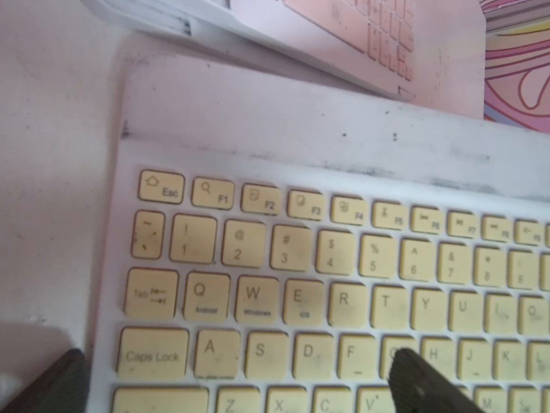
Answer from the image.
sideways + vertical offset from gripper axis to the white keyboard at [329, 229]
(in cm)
3.4 right, 2.2 up
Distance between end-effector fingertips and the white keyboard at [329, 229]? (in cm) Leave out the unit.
5.4
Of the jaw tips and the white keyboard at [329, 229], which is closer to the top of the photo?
the white keyboard at [329, 229]
